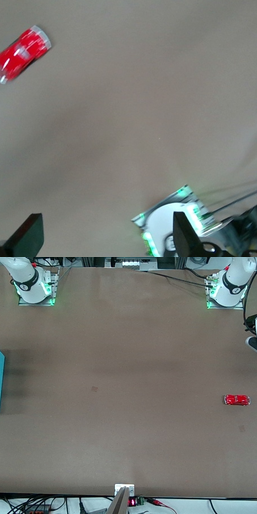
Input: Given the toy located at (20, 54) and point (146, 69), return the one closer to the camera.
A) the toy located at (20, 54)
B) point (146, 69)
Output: A
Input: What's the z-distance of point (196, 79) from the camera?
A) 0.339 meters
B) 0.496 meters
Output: B
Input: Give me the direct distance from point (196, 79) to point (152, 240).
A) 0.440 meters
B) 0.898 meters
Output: A
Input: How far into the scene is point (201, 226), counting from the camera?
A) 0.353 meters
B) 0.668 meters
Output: B
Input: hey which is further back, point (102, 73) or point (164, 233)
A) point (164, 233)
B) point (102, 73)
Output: A
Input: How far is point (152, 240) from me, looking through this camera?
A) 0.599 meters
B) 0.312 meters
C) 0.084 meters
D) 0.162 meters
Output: A
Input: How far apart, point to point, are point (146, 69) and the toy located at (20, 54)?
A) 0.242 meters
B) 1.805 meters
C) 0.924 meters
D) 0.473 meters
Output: A
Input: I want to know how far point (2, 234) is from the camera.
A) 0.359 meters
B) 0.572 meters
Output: B
